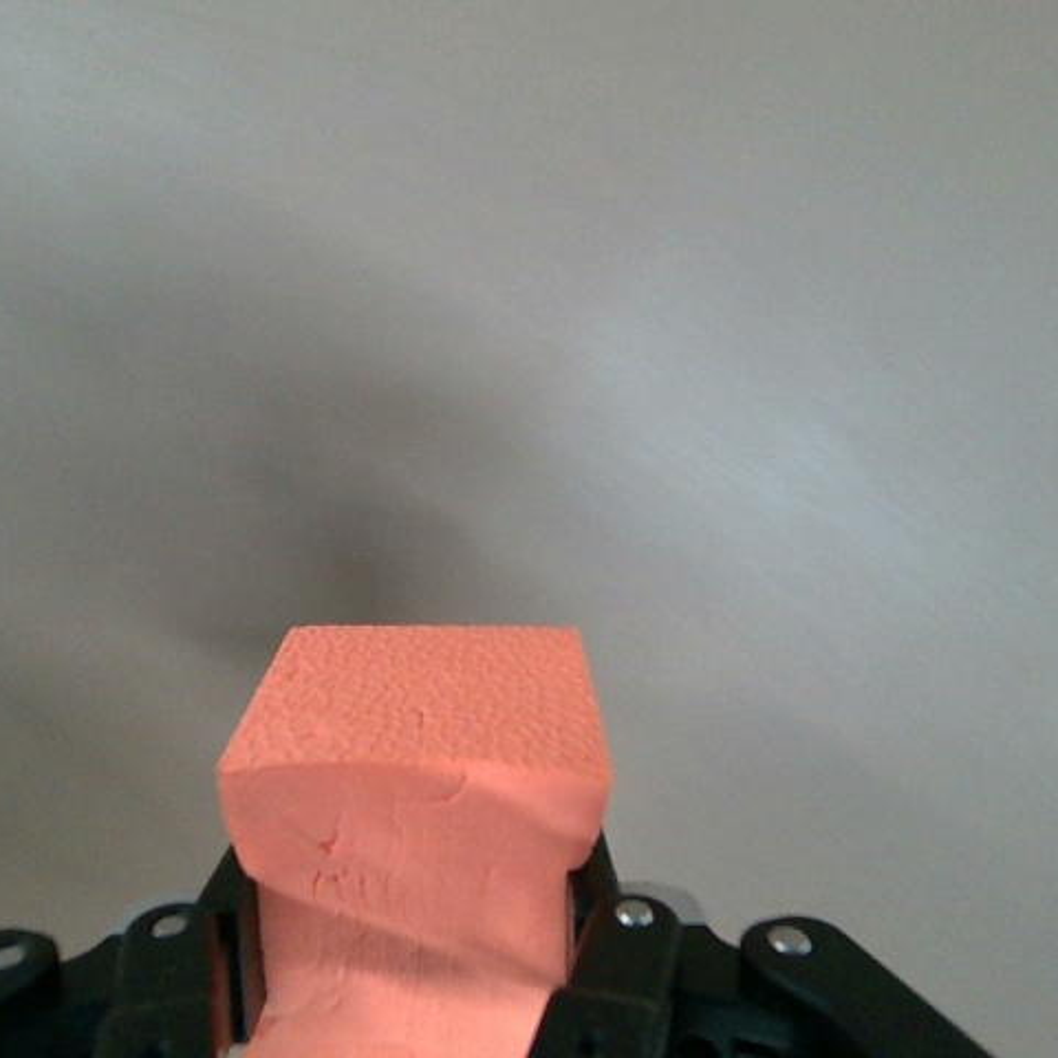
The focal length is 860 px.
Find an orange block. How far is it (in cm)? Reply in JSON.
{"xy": [415, 776], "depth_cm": 13.7}
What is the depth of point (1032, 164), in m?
0.255
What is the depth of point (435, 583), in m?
0.291
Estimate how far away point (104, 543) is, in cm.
29.9
